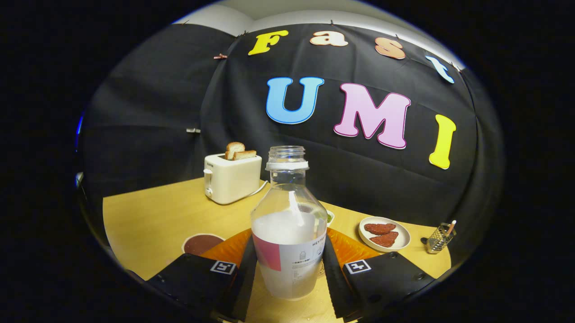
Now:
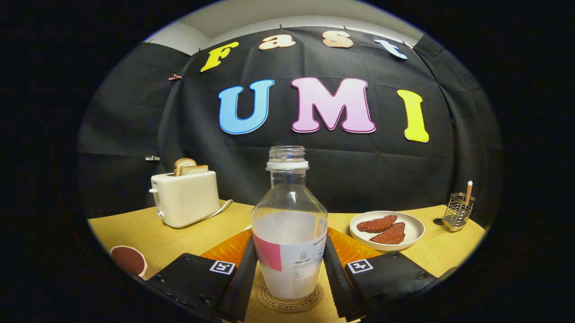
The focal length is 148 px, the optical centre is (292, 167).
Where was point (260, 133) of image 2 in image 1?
[304, 126]
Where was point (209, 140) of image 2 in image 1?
[253, 123]
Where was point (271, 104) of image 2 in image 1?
[318, 103]
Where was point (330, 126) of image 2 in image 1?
[368, 135]
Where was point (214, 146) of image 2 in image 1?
[258, 129]
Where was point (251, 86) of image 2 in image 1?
[301, 81]
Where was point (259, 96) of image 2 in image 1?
[308, 92]
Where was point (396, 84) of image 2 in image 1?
[436, 108]
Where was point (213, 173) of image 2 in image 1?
[260, 158]
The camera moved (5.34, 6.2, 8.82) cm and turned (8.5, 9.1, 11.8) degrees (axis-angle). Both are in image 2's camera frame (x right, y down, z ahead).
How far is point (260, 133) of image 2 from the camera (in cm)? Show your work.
Same point in image 1: (304, 126)
Lens distortion: too large to triangulate
Depth by eye ≈ 62.2 cm
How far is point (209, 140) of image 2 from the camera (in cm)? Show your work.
Same point in image 1: (253, 123)
Lens distortion: too large to triangulate
Depth by eye ≈ 69.1 cm
